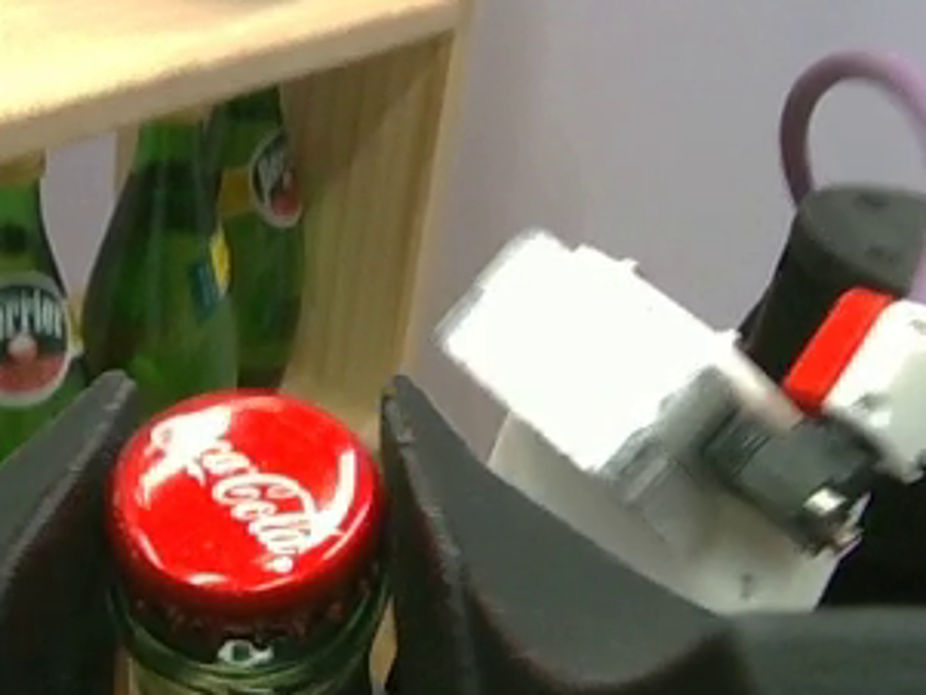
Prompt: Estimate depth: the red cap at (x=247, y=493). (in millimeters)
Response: Roughly 124 millimeters.

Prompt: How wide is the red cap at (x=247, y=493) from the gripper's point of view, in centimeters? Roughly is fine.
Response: Roughly 3 centimeters.

